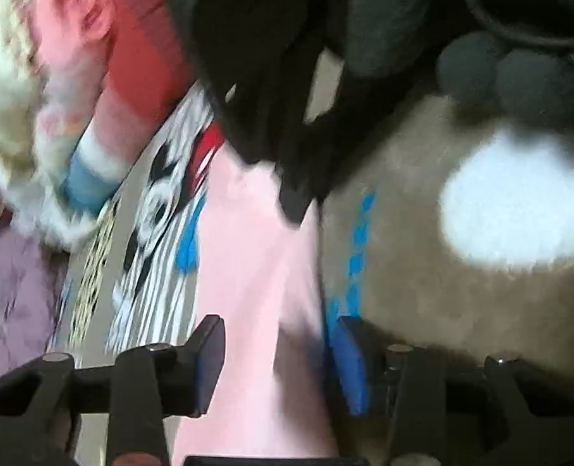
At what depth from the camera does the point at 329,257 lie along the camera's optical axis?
0.613 feet

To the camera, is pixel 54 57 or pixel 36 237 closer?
pixel 54 57

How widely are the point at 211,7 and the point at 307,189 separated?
0.099m

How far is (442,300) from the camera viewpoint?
5.15 inches

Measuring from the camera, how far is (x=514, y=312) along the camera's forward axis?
109 mm

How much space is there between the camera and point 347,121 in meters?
0.180

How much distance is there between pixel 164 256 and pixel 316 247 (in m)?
0.236

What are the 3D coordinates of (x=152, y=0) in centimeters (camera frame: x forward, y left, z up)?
(51.2, 16.5, 28.5)

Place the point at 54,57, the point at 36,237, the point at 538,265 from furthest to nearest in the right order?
the point at 36,237 > the point at 54,57 > the point at 538,265

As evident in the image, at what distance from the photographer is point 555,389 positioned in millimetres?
77

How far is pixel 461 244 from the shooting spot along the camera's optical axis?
131mm

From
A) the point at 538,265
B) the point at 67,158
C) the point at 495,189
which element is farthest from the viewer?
the point at 67,158

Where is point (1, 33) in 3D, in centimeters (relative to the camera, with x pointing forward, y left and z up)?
(55.5, 42.0, 29.2)

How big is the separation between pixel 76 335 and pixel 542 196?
77.3cm

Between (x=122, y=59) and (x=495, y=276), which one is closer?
(x=495, y=276)

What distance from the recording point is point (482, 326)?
11.6 cm

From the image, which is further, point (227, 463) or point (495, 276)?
point (495, 276)

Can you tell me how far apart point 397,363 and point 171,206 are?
371mm

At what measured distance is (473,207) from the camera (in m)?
0.132

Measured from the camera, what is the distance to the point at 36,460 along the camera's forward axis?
2.25 inches

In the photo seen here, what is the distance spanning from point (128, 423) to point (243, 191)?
195 millimetres

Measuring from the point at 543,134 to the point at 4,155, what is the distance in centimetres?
93.3

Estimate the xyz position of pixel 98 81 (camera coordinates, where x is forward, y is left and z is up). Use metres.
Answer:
(0.586, 0.258, 0.207)
